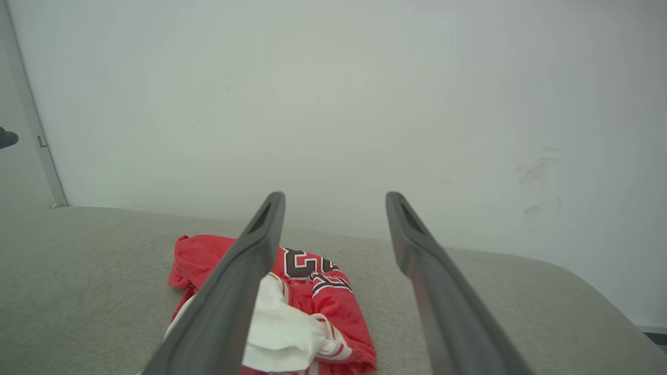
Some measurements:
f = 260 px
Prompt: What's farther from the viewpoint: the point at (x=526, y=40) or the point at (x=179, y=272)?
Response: The point at (x=526, y=40).

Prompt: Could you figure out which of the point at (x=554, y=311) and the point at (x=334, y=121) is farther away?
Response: The point at (x=334, y=121).

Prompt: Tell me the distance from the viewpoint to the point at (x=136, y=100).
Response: 659 millimeters.

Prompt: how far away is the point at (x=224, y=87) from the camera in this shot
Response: 609 millimeters.

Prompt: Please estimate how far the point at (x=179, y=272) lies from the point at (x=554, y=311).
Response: 479 millimeters.

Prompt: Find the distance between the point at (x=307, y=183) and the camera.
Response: 648 millimeters.

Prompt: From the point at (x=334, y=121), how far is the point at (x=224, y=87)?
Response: 280 millimeters.

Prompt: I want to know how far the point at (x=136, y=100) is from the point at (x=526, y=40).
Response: 920 millimeters.

